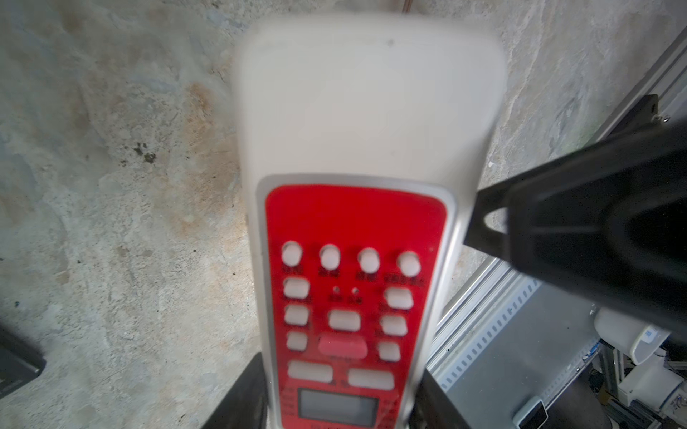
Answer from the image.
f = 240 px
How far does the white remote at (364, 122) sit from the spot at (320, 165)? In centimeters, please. About 1.2 cm apart.
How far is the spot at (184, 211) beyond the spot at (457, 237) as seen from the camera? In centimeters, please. That's about 10.6 cm.
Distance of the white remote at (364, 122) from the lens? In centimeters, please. Close to 4.7 cm.
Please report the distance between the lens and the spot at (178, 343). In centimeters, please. Around 18.9 cm.
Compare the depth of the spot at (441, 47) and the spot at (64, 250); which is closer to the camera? That would be the spot at (441, 47).
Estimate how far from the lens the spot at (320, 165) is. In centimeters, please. 5.1 cm from the camera.
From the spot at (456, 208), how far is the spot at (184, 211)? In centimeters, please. Around 16.6 cm, point to point.
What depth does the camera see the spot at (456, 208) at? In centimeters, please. 5.1 cm or so.
